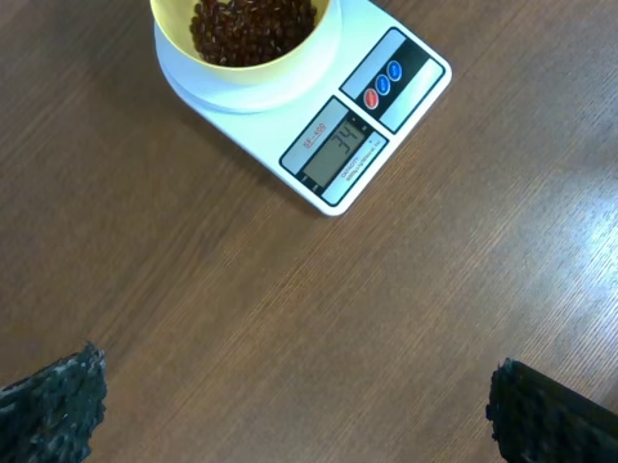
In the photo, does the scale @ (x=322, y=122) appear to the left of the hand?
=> Nope
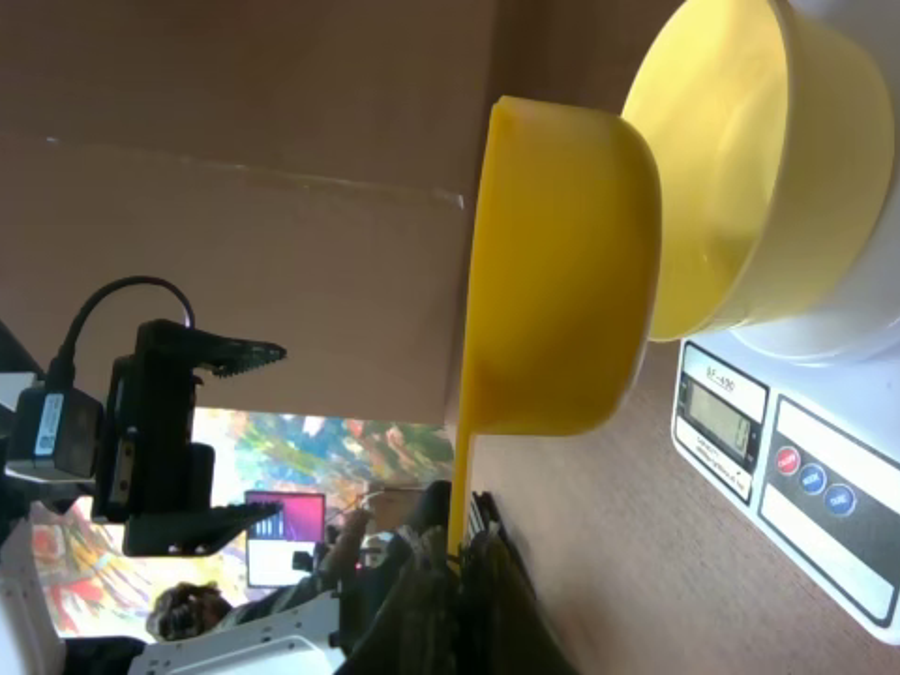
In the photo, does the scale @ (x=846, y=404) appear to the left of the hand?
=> Nope
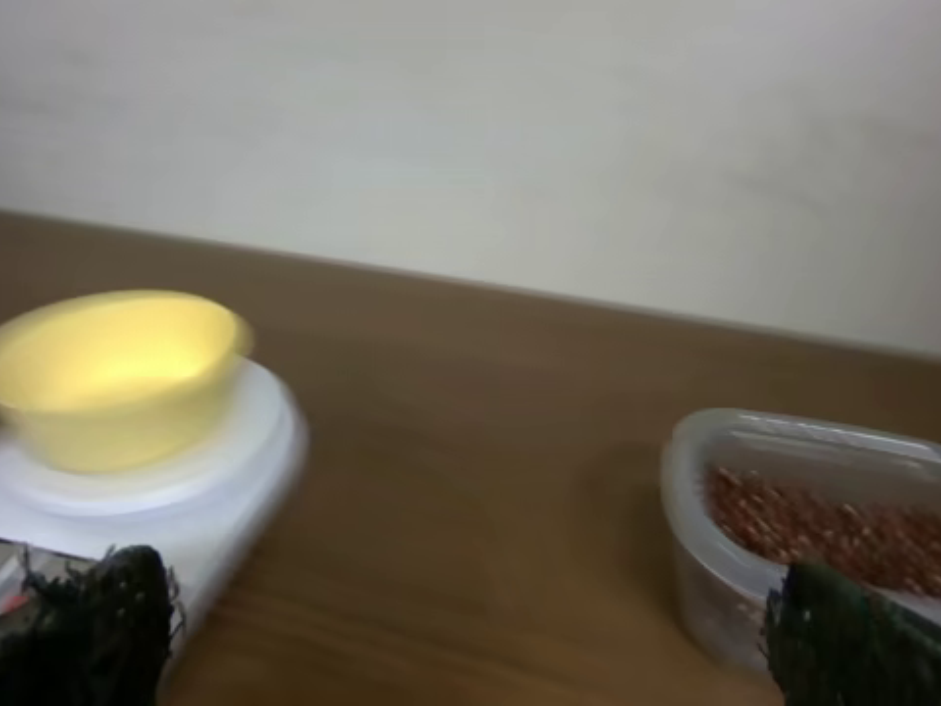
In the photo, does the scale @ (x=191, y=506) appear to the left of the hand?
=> Yep
